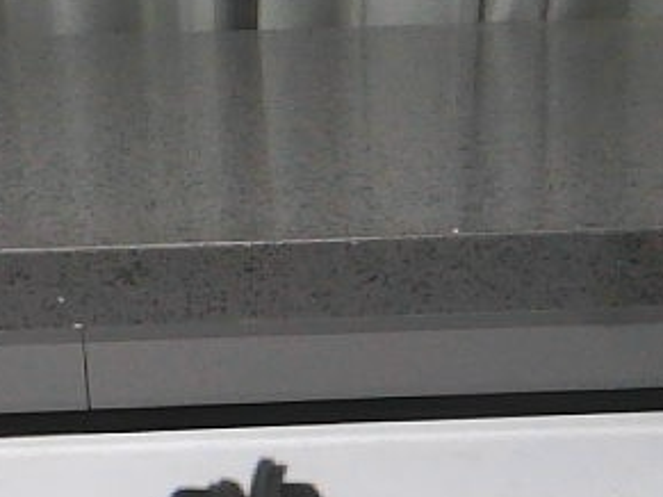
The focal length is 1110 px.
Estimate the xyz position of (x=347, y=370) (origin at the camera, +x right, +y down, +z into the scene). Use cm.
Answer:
(0.8, 6.0, 54.6)

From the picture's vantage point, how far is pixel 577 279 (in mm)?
525

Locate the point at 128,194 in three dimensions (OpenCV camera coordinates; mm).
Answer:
(-105, -28, 574)

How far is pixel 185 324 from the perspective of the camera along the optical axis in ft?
1.70

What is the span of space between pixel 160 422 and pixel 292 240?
0.12 meters

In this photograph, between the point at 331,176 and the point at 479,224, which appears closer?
the point at 479,224

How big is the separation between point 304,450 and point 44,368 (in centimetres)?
13.1

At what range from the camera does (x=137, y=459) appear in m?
0.51

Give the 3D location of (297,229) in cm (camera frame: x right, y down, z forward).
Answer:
(-1.6, -0.9, 52.1)

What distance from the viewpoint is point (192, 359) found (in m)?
0.53

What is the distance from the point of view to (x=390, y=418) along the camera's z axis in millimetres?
563

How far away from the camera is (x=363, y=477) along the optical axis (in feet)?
1.63

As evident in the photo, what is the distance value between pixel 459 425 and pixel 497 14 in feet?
2.09

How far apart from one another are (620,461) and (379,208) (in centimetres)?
16.1

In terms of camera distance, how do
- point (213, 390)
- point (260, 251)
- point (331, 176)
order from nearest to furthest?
1. point (260, 251)
2. point (213, 390)
3. point (331, 176)

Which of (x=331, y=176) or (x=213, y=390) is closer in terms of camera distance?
(x=213, y=390)

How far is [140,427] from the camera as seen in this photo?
54.7cm

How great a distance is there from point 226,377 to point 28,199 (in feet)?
0.46

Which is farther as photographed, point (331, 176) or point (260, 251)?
point (331, 176)

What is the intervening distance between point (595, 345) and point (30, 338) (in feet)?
0.89

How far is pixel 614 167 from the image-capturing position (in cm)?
61.2

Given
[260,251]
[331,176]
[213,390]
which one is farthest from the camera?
[331,176]

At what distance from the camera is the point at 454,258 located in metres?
0.52
